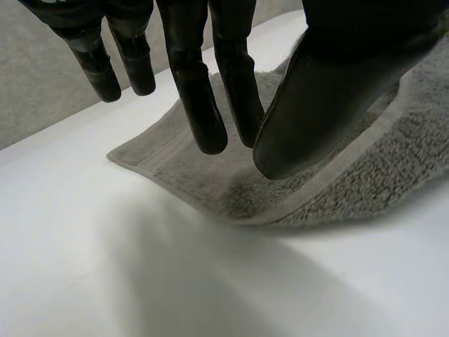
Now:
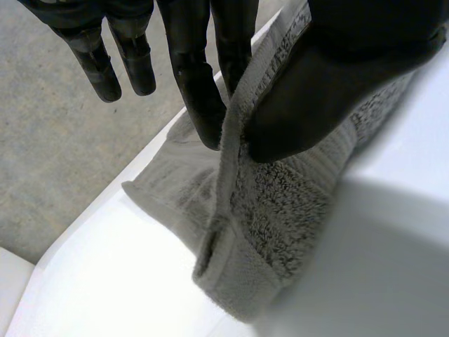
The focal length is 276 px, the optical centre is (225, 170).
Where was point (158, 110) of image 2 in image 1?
[46, 109]
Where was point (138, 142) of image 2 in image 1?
[10, 134]
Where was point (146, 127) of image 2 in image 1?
[26, 122]
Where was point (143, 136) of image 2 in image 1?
[19, 130]
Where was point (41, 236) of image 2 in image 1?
out of view
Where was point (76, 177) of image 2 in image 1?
out of view
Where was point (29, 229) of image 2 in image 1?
out of view
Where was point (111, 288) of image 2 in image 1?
out of view
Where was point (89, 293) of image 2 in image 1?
out of view
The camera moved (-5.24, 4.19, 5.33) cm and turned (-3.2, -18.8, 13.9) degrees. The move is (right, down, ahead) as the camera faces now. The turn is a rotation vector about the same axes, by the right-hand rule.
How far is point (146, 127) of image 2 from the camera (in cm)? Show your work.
Match in image 1: (26, 122)
Lens distortion: small
Corrected for the turn = (26, 122) rotated by (3.2, 18.8, -13.9) degrees = (133, 147)
Parallax in y = 147 - 127 = 20 px
Pixels from centre = 147 - 170 = -23 px
Depth = (focal length * move down - pixels from centre * move ahead) / parallax = (276 * 4.19 - (-23) * 5.33) / 20 = (1156.44 - (-122.59)) / 20 = 1279.03 / 20 = 64.0 cm
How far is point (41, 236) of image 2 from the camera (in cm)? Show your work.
Match in image 1: out of view, so can't triangulate
Depth: about 58.9 cm
